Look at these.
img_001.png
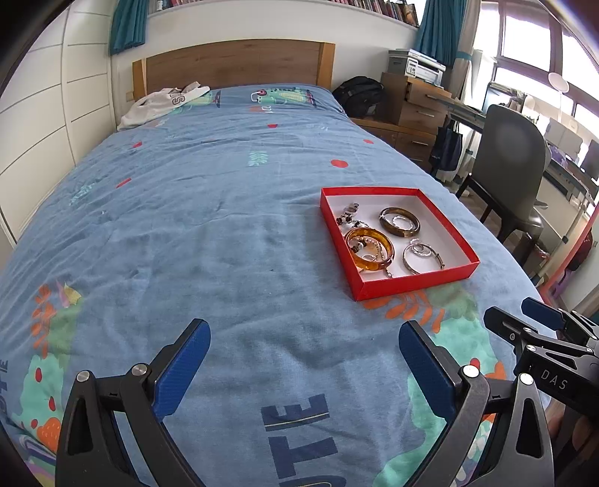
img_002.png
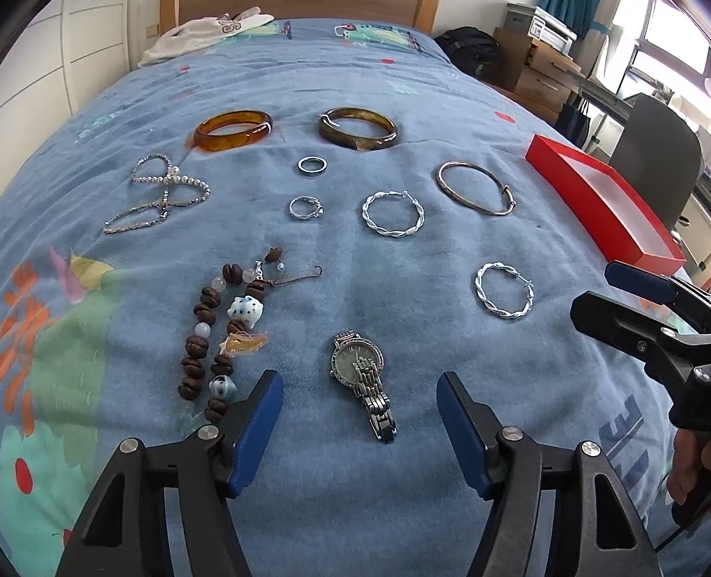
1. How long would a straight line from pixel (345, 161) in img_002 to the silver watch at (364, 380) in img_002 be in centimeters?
Measured in 3D, the distance from pixel (345, 161) in img_002 to the silver watch at (364, 380) in img_002 is 16 cm.
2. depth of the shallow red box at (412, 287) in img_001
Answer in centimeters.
Along the camera's viewing axis, the shallow red box at (412, 287) in img_001 is 27 cm out.
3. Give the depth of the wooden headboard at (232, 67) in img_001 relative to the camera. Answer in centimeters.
The camera is separated from the wooden headboard at (232, 67) in img_001 by 119 cm.
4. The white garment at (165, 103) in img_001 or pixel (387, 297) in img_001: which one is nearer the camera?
Looking at the white garment at (165, 103) in img_001 and pixel (387, 297) in img_001, the camera sits closer to pixel (387, 297) in img_001.
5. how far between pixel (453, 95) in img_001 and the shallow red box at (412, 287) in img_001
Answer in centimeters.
Measured in 3D, the distance from pixel (453, 95) in img_001 to the shallow red box at (412, 287) in img_001 is 201 cm.
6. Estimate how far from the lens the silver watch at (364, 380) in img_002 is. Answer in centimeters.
From the lens, the silver watch at (364, 380) in img_002 is about 12 cm away.
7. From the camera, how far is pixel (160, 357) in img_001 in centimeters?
Pixel (160, 357) in img_001 sits 6 cm from the camera.
